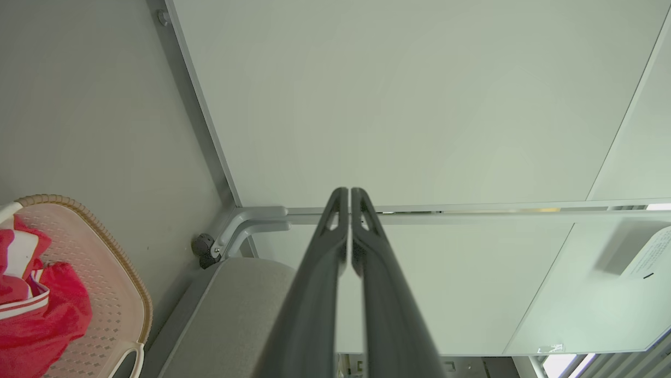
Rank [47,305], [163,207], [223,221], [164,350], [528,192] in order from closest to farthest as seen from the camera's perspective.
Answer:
[47,305] → [164,350] → [163,207] → [528,192] → [223,221]

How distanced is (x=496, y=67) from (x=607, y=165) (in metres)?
0.476

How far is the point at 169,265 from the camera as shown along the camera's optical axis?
691 mm

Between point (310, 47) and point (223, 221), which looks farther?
point (223, 221)

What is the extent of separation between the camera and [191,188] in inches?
30.76

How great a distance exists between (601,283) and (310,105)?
1.339 metres

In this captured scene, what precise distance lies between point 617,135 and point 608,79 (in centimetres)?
17.7

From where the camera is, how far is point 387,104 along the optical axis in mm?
695

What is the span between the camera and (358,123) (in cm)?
73.2

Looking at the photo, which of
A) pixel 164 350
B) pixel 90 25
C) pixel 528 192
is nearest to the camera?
pixel 90 25

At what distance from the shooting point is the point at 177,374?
1.698 ft

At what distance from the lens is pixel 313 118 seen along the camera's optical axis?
0.732m

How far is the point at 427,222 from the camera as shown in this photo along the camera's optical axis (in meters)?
0.907

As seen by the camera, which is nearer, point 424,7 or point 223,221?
point 424,7

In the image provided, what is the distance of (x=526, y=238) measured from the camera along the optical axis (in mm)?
918

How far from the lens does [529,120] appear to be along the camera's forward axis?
680 mm

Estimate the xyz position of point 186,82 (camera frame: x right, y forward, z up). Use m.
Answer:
(-0.425, 0.750, 0.303)

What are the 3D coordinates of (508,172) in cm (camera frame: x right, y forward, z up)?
(51.6, 77.5, 5.1)

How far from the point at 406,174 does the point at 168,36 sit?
0.757 meters

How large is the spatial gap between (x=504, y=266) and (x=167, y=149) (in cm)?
119.4

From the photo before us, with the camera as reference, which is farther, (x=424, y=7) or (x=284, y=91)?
(x=284, y=91)

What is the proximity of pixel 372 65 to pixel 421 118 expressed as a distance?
191 mm

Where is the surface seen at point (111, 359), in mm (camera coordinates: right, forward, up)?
(-354, 412, -269)
